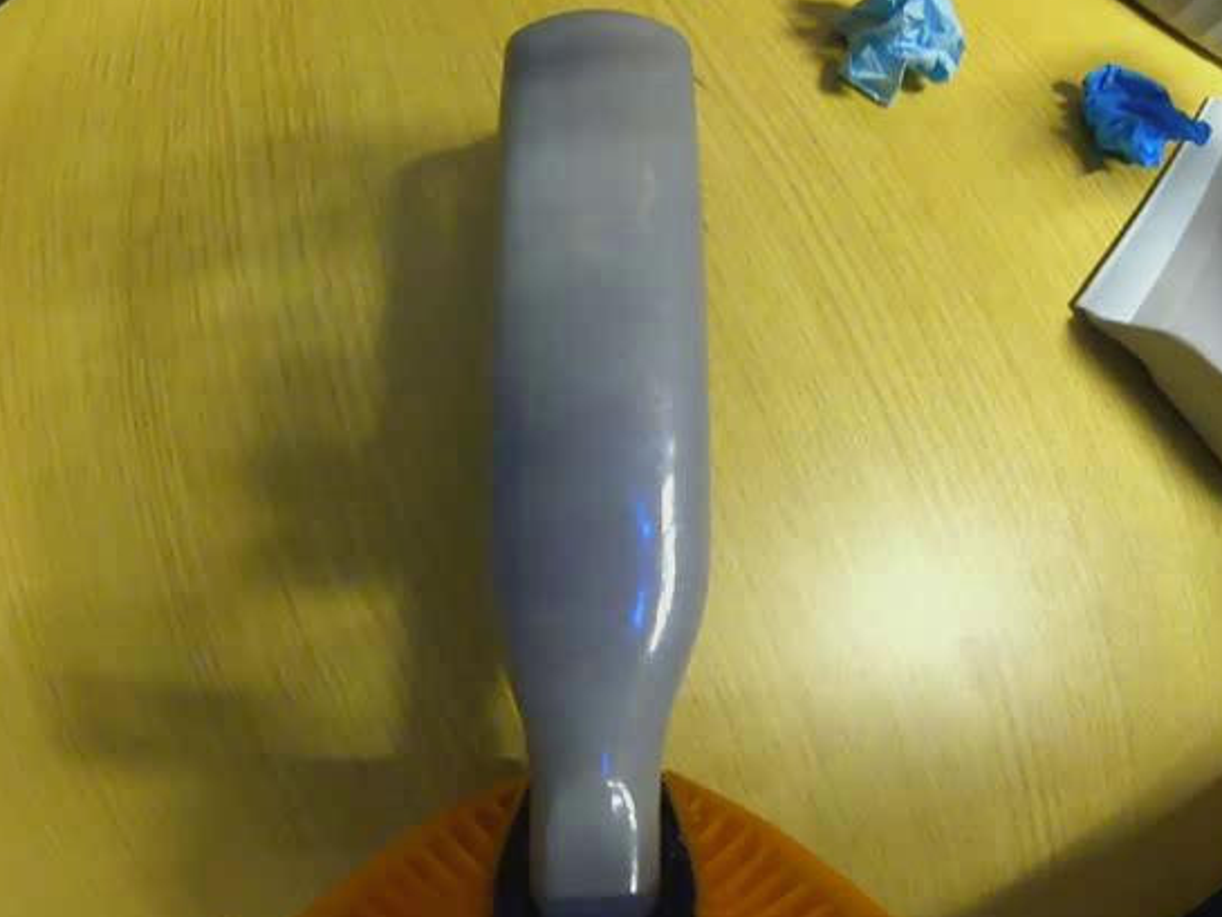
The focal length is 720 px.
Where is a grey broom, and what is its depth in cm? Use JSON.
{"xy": [604, 357], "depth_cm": 9.5}
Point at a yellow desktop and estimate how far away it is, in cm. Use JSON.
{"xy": [108, 380], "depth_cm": 15.8}
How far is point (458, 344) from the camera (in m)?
0.166
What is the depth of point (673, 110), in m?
0.103
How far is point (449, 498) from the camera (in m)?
0.162
